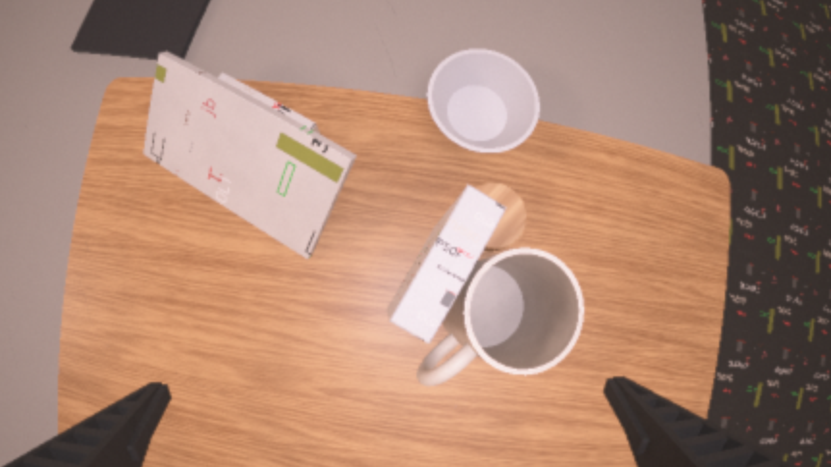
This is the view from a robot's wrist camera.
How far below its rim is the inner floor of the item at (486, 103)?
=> 3 cm.
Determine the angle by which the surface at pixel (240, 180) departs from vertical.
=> 49°.
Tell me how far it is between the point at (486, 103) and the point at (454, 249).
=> 20 cm.
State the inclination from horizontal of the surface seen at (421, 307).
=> 0°.
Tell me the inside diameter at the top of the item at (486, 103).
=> 8 cm.
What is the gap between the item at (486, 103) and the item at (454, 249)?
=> 6 cm.
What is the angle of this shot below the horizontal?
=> 82°.
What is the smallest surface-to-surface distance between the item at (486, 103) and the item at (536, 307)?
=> 8 cm.
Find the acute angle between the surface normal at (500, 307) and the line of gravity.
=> 0°.
